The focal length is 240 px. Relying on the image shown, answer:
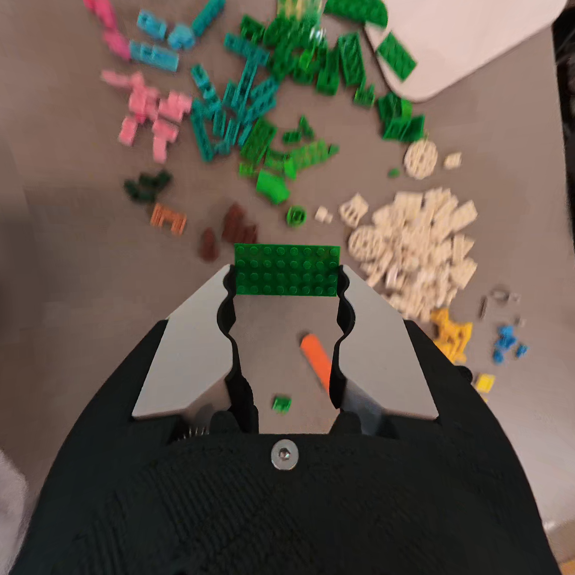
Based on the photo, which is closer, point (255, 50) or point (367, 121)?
point (255, 50)

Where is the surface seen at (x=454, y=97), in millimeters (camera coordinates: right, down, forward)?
(140, -159, 202)

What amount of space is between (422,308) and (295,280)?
153 mm

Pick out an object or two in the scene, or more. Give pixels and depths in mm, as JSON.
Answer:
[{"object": "worktop", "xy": [78, 280], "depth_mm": 196}, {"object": "green plate", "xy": [287, 270], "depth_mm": 149}]

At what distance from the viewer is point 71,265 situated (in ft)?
0.634

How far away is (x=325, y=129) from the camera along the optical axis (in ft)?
0.643

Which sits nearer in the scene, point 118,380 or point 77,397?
point 118,380

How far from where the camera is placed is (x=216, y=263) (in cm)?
20.7

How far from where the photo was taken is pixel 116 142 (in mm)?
180

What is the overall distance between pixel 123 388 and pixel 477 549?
8.3 cm

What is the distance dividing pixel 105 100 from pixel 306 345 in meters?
0.247

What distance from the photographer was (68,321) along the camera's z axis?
20.1 cm

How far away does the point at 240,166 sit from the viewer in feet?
0.625

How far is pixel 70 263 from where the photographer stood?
193 millimetres

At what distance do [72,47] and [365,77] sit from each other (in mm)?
211

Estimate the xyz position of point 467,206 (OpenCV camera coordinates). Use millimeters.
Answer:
(163, -73, 218)

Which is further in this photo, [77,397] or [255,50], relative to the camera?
[77,397]

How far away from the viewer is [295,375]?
237 millimetres
